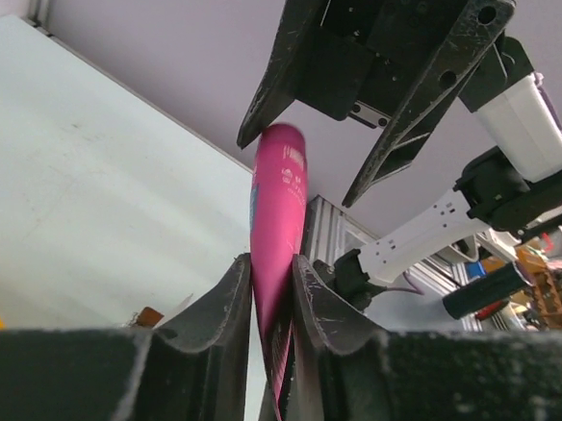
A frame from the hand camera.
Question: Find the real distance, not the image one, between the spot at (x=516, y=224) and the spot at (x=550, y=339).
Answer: approx. 53.8 centimeters

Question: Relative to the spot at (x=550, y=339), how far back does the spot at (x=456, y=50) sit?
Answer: approx. 15.5 centimeters

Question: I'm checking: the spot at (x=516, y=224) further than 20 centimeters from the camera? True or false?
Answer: true

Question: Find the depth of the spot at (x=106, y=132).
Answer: approx. 66.5 centimeters

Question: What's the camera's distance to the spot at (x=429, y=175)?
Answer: approx. 86.4 centimeters

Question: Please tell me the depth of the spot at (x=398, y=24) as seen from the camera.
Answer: approx. 21.2 centimeters

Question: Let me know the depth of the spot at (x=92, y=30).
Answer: approx. 76.6 centimeters

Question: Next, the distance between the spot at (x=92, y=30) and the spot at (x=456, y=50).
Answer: approx. 80.5 centimeters

